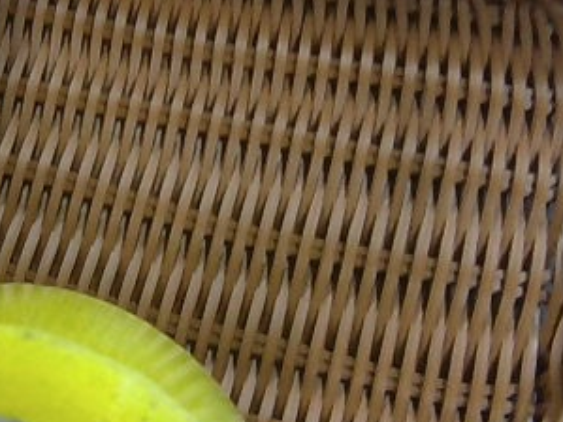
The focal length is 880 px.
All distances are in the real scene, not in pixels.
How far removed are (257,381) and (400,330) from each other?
0.117 ft

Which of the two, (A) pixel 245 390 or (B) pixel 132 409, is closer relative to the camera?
(B) pixel 132 409

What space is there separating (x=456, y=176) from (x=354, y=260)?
32mm

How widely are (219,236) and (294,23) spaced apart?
0.06 metres

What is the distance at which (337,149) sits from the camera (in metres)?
0.22

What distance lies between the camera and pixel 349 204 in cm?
22.0

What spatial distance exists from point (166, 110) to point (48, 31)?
4.0cm

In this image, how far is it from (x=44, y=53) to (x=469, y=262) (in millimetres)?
120

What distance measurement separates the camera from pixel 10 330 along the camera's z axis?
0.415 feet

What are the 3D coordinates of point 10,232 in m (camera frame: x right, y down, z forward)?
(-0.068, 0.006, 0.216)

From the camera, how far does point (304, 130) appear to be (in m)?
0.22

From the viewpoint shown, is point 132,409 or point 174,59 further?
point 174,59

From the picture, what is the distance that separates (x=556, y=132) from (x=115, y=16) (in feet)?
0.38

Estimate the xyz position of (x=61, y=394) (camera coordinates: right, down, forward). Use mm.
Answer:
(-31, 26, 124)

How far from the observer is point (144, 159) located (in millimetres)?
221

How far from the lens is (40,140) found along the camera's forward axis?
8.69 inches

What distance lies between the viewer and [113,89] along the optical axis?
0.730ft

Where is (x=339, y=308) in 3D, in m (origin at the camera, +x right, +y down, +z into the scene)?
(0.014, 0.023, 0.215)

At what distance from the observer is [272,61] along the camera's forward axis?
227 mm

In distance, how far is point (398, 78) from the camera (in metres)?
0.23
